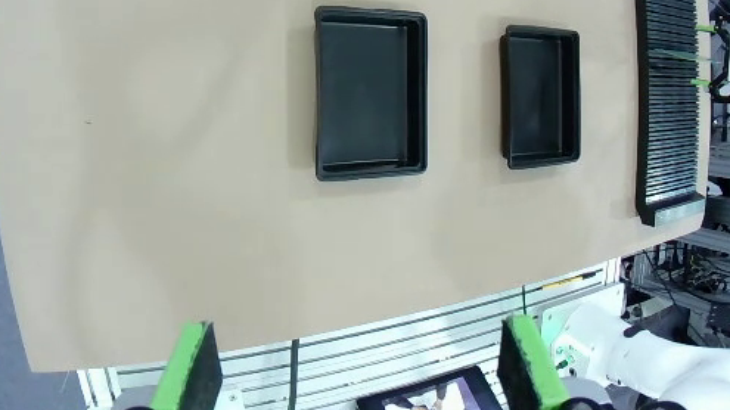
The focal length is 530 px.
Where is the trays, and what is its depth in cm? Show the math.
Position in the image: (370, 92)
Endpoints: (370, 9), (370, 177)
Size in pixels = 177 − 9 = 168 px
True size ≈ 19.0 cm
Distance from the camera = focal length × true size ÷ size in pixels = 530 × 19.0 ÷ 168 = 59.9 cm
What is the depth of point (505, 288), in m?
0.745
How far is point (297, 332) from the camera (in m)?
0.621
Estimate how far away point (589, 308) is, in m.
0.985
